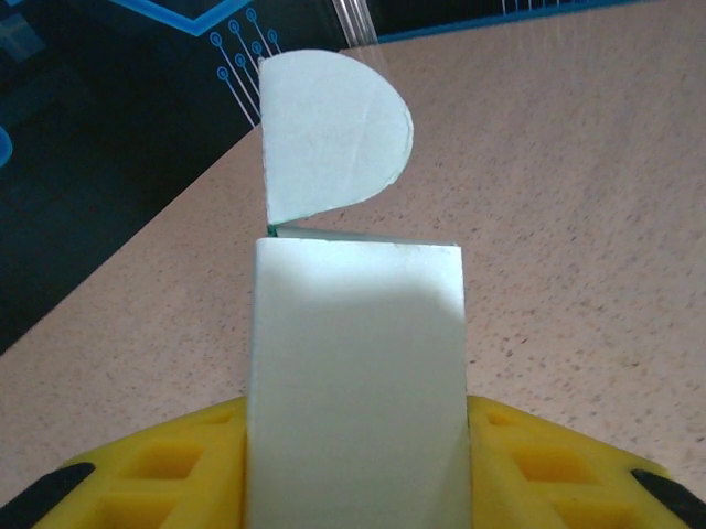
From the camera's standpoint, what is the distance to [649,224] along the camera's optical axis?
27.1 cm

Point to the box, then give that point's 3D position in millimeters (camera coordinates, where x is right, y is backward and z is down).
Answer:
(353, 353), at (0, -77, 16)

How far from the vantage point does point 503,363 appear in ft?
0.795

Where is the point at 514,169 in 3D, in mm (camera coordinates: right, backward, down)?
(135, -357, -79)

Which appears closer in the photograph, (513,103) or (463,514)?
(463,514)

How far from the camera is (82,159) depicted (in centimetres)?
47.9

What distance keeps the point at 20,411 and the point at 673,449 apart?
18.53 inches

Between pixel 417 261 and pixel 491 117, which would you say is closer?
pixel 417 261

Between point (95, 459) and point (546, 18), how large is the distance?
65.8cm

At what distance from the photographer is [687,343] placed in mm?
213

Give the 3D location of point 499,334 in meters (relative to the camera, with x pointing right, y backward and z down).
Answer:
(0.087, -0.256, 0.042)

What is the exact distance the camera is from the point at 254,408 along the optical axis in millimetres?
73

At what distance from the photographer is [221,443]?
7.0 cm

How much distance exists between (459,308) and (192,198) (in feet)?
1.729

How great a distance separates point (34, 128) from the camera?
441 millimetres

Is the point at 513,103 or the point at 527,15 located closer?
the point at 513,103

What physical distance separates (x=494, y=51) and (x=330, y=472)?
576 millimetres

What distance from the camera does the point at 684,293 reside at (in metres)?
0.232
